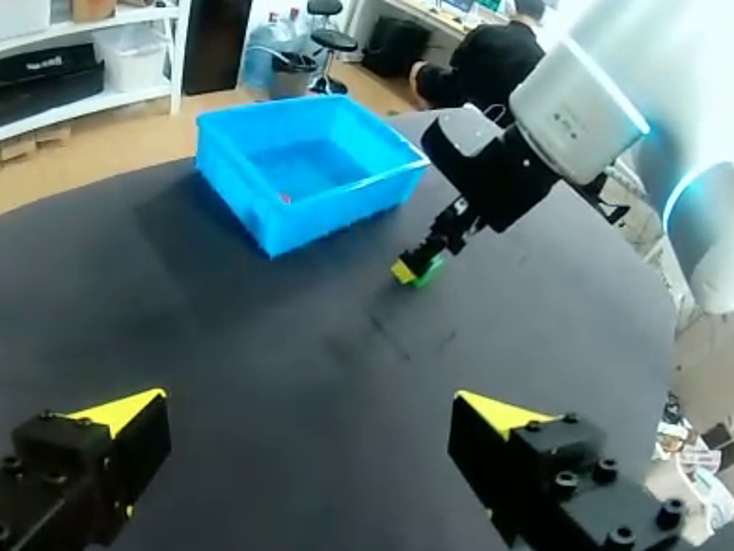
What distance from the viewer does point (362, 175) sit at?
19.96 inches

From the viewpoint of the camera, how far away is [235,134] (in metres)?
0.41

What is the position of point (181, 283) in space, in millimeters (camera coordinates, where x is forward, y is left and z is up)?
(316, 161, -9)

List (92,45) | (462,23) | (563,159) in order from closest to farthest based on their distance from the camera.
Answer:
(563,159)
(92,45)
(462,23)

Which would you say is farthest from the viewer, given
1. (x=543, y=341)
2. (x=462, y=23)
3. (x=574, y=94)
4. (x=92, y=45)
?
(x=462, y=23)

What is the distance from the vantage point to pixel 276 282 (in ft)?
1.17

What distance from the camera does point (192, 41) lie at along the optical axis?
1563 mm

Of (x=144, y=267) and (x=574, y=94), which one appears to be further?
(x=144, y=267)

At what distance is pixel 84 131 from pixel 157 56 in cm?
48.3

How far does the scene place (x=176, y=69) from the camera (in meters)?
1.50

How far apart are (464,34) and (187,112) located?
1.78 metres

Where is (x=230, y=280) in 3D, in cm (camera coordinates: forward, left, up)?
(33.8, 12.3, -0.5)

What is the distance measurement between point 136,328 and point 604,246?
0.78m

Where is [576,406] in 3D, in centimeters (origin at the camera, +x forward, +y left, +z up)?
(38.4, -24.2, -14.9)

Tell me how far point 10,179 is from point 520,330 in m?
1.73

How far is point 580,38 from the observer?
0.704 feet

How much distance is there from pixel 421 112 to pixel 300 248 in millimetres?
501

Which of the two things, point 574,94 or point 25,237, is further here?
point 25,237

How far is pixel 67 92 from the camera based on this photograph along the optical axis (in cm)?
117.5

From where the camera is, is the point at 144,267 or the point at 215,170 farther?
the point at 215,170

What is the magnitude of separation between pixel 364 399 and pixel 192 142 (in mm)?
1596

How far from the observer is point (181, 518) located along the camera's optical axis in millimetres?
201

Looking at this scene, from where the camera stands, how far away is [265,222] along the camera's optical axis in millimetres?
346
